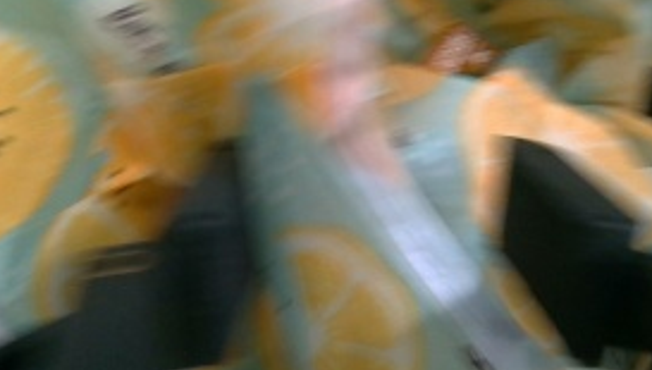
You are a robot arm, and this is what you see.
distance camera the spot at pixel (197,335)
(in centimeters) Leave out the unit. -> 7.5
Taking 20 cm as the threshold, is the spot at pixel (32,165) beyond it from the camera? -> no
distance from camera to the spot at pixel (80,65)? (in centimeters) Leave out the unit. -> 10.1
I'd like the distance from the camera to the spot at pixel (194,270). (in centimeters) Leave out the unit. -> 7.3
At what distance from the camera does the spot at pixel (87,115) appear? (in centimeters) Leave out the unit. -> 10.0
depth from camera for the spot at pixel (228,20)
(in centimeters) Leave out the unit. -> 10.1
